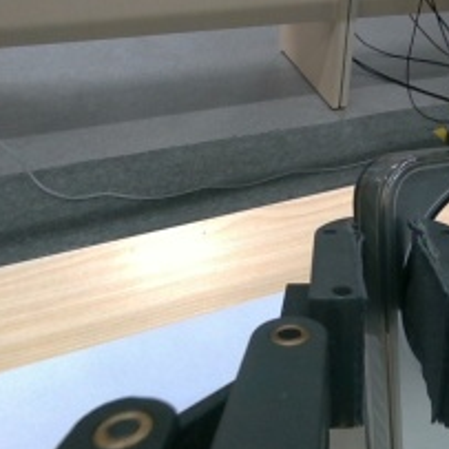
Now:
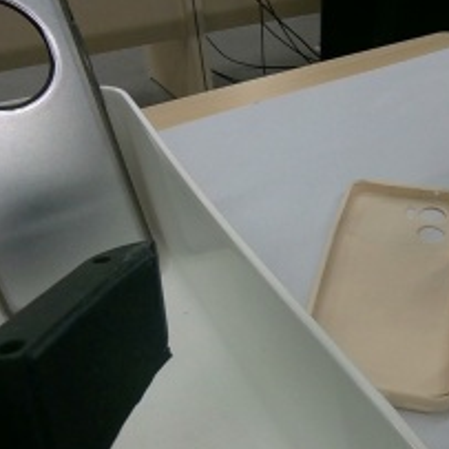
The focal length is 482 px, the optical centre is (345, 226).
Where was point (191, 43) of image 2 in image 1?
[339, 27]
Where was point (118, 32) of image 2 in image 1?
[271, 7]
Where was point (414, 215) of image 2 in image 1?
out of view
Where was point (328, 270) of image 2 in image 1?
out of view
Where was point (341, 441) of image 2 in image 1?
out of view
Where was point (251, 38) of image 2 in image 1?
[398, 28]
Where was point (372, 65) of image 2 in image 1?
out of view
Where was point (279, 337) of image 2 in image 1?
out of view
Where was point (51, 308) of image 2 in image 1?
on the gripper
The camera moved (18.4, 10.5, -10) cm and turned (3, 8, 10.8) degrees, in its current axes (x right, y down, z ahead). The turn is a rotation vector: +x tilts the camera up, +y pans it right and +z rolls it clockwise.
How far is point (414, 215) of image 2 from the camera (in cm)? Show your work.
Same point in image 1: out of view, so can't triangulate
Depth by eye ≈ 34.2 cm
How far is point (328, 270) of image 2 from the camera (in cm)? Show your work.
Same point in image 1: out of view, so can't triangulate
Depth by eye ≈ 29.5 cm
